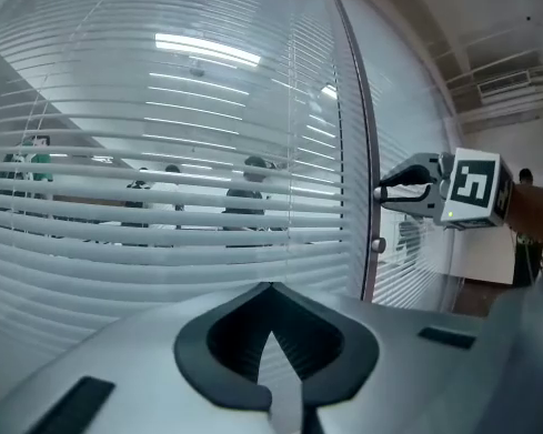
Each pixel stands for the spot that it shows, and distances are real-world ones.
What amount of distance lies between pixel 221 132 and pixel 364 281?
0.355 meters

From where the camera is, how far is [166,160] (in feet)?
0.527

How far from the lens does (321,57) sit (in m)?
0.247

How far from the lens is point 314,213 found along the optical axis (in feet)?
0.844

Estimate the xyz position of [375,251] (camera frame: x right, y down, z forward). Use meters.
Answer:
(0.199, 0.068, 0.290)

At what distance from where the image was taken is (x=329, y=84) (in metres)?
0.260

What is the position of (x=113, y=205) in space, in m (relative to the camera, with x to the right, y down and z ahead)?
(-0.166, -0.009, 0.138)

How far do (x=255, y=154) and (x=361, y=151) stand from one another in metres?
0.219

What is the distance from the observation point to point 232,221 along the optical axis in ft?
0.643

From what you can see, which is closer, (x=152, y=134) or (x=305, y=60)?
(x=152, y=134)

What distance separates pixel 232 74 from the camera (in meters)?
0.184

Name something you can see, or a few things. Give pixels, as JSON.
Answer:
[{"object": "tilted slats", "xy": [136, 223]}]

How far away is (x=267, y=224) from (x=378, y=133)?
333mm

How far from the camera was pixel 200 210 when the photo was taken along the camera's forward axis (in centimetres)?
18.0

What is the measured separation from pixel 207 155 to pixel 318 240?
0.650 ft

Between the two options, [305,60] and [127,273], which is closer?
[127,273]

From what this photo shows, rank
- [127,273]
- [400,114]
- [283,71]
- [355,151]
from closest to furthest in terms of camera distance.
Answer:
[127,273] < [283,71] < [355,151] < [400,114]

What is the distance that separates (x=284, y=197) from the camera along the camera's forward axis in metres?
0.229
